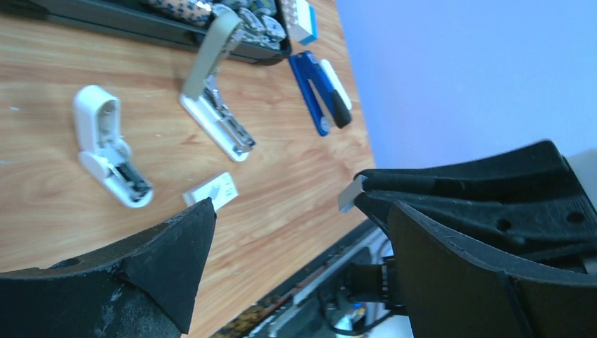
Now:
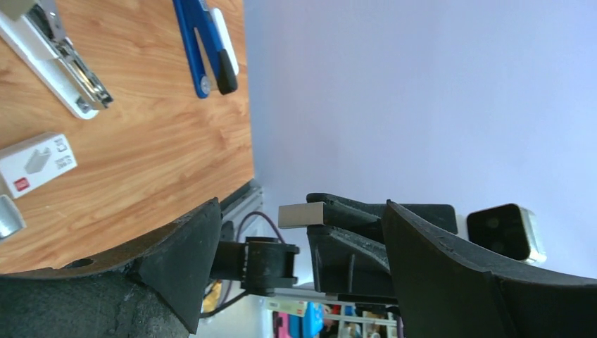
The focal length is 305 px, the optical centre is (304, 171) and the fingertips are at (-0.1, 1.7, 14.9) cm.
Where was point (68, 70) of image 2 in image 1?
[226, 127]
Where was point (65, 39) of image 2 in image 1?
[223, 105]
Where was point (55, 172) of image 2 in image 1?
[224, 199]
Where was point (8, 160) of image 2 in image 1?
[197, 192]
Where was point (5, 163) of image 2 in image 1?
[196, 194]
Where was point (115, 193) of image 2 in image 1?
[265, 218]
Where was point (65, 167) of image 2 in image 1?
[230, 196]
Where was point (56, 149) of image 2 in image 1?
[224, 183]
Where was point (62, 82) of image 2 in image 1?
[223, 137]
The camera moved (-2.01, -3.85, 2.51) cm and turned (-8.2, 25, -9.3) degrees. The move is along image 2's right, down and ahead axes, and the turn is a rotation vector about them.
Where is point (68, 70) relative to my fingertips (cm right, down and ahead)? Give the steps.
Match in image 1: (226, 127)
Lens distortion: small
Corrected for the turn = (226, 127) rotated by (8.2, -25, 9.3) degrees = (63, 35)
Parallax in y = 35 - 70 = -35 px
Pixels from centre = 35 - 171 = -136 px
Depth = (focal length * move down - pixels from centre * move ahead) / parallax = (305 * (-3.85) - (-136) * 2.51) / (-35) = (-1174.25 - (-341.36)) / (-35) = -832.89 / (-35) = 23.8 cm
Right of the camera: about -18.7 cm
Down from the camera: about -8.0 cm
Offset = (right, down, depth) - fingertips = (-18.7, -8.0, 23.8) - (-0.1, 1.7, 14.9) = (-18.6, -9.7, 8.9) cm
Between the fingers? no
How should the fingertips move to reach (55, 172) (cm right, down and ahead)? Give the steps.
Match in image 1: (224, 199)
Lens distortion: small
Corrected for the turn = (224, 199) rotated by (8.2, -25, 9.3) degrees = (50, 127)
Parallax in y = 127 - 172 = -45 px
Pixels from centre = 127 - 171 = -44 px
Depth = (focal length * move down - pixels from centre * move ahead) / parallax = (305 * (-3.85) - (-44) * 2.51) / (-45) = (-1174.25 - (-110.44)) / (-45) = -1063.81 / (-45) = 23.6 cm
Right of the camera: about -19.5 cm
Down from the camera: about 0.0 cm
Offset = (right, down, depth) - fingertips = (-19.5, 0.0, 23.6) - (-0.1, 1.7, 14.9) = (-19.4, -1.7, 8.7) cm
Between the fingers? no
